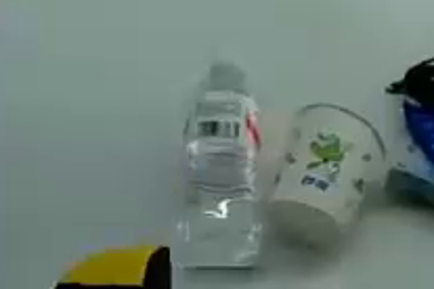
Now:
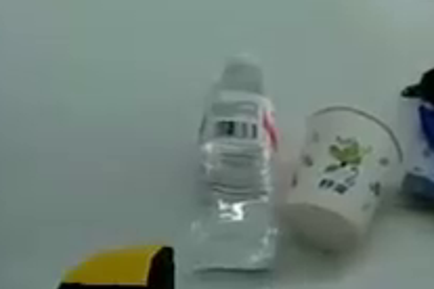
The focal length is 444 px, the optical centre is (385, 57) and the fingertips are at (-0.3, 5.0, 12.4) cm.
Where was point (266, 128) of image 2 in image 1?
[248, 127]
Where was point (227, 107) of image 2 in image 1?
[211, 108]
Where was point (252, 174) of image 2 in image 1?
[236, 173]
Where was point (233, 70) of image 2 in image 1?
[218, 71]
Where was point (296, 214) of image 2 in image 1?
[280, 211]
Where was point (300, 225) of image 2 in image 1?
[284, 222]
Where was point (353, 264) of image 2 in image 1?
[338, 260]
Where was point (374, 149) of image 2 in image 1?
[356, 146]
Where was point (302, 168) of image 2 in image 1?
[285, 166]
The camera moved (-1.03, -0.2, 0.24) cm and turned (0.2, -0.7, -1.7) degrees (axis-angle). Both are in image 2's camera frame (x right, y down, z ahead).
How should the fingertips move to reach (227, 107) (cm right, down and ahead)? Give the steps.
Match in image 1: (211, 108)
Lens distortion: too large to triangulate
Depth by eye ≈ 28.2 cm
Right of the camera ≈ -10.6 cm
Down from the camera ≈ 3.4 cm
From the fingertips = (right, down, depth) − fingertips = (-10.6, 3.4, 28.2) − (-0.3, 5.0, 12.4) = (-10.3, -1.6, 15.8) cm
If I closed now, would that point be between the fingertips? no
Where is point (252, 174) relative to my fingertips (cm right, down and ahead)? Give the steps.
Match in image 1: (236, 173)
Lens distortion: too large to triangulate
Depth by eye ≈ 26.1 cm
Right of the camera ≈ -8.3 cm
Down from the camera ≈ 7.4 cm
From the fingertips = (right, down, depth) − fingertips = (-8.3, 7.4, 26.1) − (-0.3, 5.0, 12.4) = (-8.0, 2.4, 13.7) cm
If I closed now, would that point be between the fingertips? no
